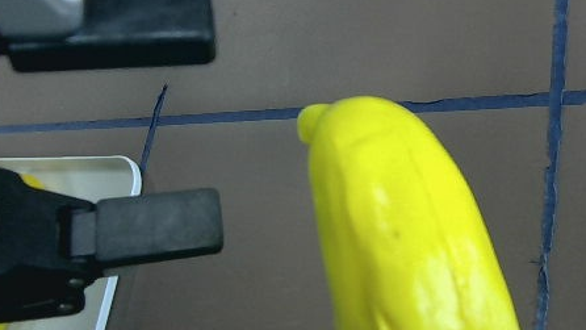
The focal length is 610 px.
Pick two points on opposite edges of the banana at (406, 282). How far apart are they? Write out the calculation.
Actual size ≈ 3.7 cm
Edges: (331, 295), (498, 267)
Apparent size = sqrt((498 - 331)^2 + (295 - 267)^2) = 169 px
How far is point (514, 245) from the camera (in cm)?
39.3
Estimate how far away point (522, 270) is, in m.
0.385
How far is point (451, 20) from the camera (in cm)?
47.5
